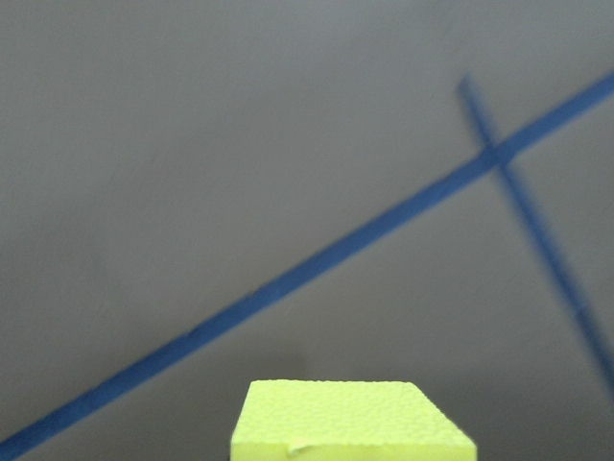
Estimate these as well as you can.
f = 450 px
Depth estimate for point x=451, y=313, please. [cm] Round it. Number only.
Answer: 22
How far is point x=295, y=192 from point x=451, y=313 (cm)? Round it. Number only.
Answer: 10
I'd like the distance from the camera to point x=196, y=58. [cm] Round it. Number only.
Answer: 22
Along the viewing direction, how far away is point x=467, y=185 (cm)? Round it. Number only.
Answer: 22
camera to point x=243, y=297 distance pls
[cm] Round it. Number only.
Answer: 21
